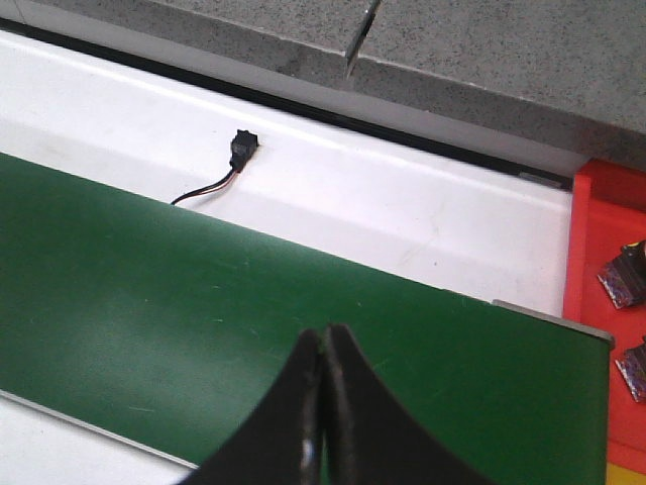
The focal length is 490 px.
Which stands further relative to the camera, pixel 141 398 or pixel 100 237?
pixel 100 237

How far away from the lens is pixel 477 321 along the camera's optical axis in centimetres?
31.1

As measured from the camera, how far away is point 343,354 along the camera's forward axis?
97 mm

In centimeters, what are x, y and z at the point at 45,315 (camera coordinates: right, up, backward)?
(-17.1, -5.1, -30.5)

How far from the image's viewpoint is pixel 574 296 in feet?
1.19

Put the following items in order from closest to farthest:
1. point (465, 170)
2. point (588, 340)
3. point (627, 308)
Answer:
point (588, 340) < point (627, 308) < point (465, 170)

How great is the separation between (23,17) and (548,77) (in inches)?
20.51

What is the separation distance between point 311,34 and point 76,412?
0.32 metres

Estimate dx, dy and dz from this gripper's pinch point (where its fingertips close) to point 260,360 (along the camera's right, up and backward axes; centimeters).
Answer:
(-4.0, -4.5, -17.9)

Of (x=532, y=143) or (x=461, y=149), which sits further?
(x=461, y=149)

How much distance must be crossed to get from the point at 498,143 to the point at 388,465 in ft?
1.39

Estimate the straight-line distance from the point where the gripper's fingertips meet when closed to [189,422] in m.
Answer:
0.19

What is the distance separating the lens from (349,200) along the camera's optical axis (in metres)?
0.44

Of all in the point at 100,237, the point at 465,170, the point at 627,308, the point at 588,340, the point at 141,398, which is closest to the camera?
the point at 141,398

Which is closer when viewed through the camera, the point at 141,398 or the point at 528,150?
the point at 141,398

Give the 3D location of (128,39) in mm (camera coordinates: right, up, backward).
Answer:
(-197, 191, -497)

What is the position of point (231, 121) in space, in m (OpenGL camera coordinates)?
(-0.091, 0.107, -0.480)

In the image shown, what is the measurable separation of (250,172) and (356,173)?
0.10m

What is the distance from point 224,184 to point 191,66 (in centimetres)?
14.9

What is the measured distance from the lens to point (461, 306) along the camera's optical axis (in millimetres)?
315

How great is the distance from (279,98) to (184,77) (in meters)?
0.10

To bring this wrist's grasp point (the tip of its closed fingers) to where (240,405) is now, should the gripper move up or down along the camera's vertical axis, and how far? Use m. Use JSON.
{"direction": "down", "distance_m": 0.067}

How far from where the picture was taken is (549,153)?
1.410ft

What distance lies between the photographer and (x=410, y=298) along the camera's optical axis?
1.041 feet

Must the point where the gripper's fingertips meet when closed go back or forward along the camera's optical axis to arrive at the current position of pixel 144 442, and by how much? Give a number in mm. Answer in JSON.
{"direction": "forward", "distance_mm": 155}

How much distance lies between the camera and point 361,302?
0.32m

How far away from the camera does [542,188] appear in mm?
453
